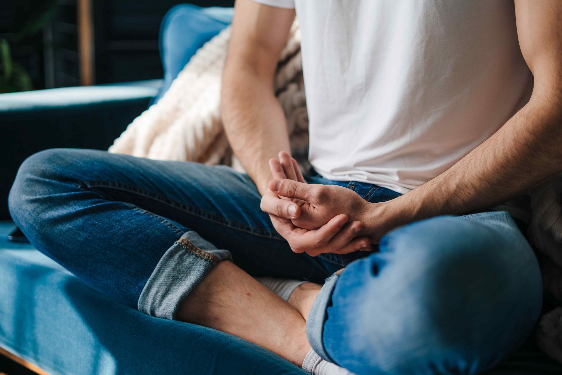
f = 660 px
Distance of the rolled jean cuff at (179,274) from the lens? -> 1107 mm
